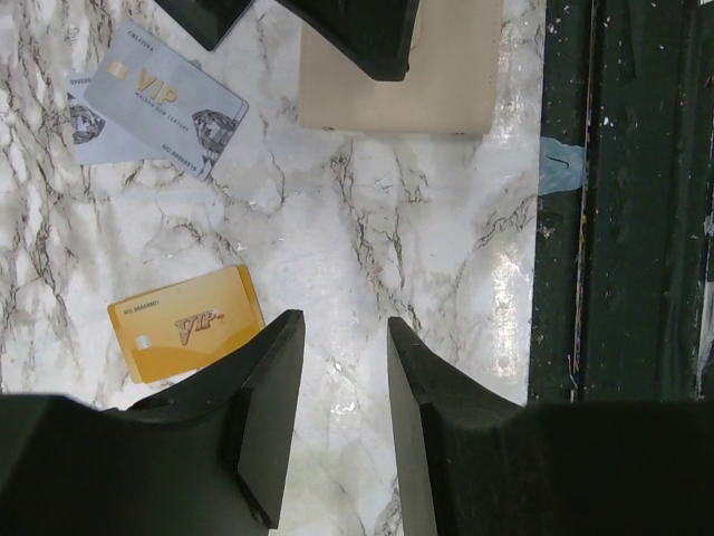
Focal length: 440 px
From what you can see, is the pale blue-silver card at x=170, y=105 narrow enough to fit between fingers opened to 12cm? (Y/N)
Answer:
Y.
Should the gold-orange card at x=176, y=328 go down or up in the frame in order to reach the pale blue-silver card at x=170, y=105?
Answer:
Up.
